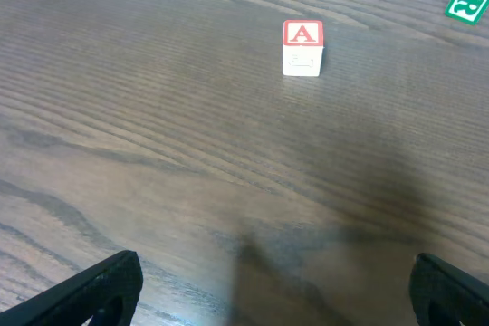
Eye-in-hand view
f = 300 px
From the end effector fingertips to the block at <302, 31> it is 18.6 centimeters.
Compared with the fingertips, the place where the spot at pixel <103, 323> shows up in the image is lower.
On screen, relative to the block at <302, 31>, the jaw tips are lower.
